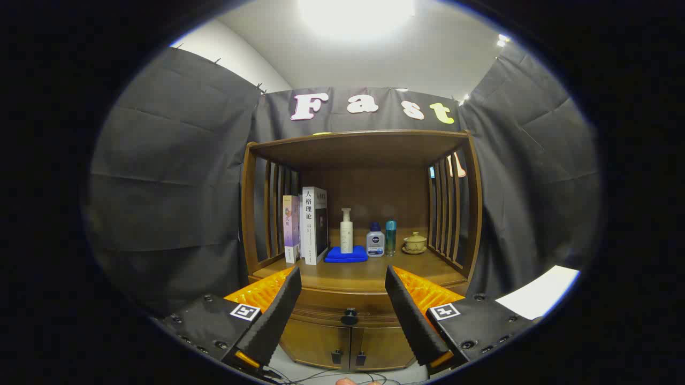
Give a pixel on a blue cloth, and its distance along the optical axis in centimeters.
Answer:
(346, 255), 51.8 centimeters

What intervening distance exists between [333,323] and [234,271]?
72.9 cm

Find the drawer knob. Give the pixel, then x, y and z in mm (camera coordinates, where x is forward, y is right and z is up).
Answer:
[349,316], at (292, 7, -286)

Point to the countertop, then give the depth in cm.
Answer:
(369, 275), 40.9 cm

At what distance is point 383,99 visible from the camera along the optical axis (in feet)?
3.950

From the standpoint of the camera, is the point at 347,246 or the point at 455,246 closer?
the point at 455,246

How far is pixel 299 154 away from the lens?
47.3 cm

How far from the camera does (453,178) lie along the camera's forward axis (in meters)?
0.420

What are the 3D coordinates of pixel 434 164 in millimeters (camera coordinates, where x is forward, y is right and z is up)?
(572, 321, 147)

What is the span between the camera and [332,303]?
32.1 centimetres

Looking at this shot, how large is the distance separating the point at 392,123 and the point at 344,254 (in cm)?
110.4

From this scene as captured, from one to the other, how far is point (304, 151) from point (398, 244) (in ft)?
1.696

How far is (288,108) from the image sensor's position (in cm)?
114.9

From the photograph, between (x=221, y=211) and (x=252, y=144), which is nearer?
(x=252, y=144)

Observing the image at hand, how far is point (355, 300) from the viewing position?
313 millimetres

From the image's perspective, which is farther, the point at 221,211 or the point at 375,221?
the point at 221,211

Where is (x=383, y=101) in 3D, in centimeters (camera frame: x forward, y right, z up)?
(120.0, 30.4, 92.3)

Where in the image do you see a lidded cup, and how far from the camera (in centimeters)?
(415, 243), 54.4 centimeters

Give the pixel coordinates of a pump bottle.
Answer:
(346, 231)

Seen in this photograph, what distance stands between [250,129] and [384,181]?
1.095 metres

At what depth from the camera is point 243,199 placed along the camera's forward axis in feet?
1.237

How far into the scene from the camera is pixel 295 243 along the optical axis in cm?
50.2
